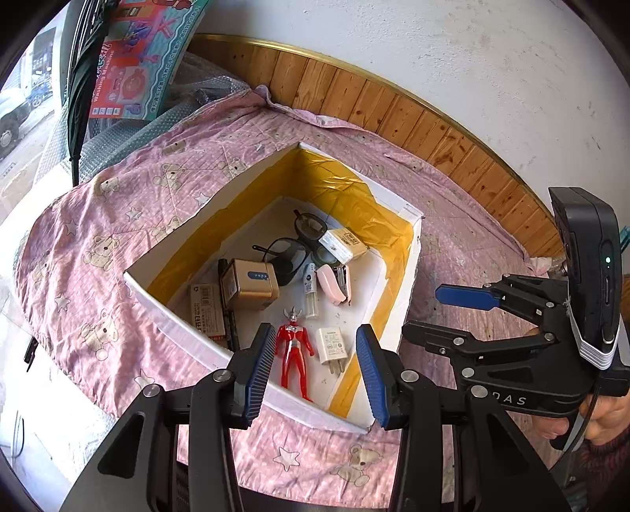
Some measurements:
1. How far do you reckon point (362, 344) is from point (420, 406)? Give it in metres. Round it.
Roughly 0.05 m.
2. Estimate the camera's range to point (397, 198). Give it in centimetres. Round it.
Estimated at 33 cm.
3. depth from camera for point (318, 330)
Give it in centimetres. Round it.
I'd say 29 cm.
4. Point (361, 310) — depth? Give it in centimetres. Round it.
It's 35 cm away.
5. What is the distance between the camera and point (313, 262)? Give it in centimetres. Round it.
Close to 36 cm.
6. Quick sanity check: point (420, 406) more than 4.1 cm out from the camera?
Yes.
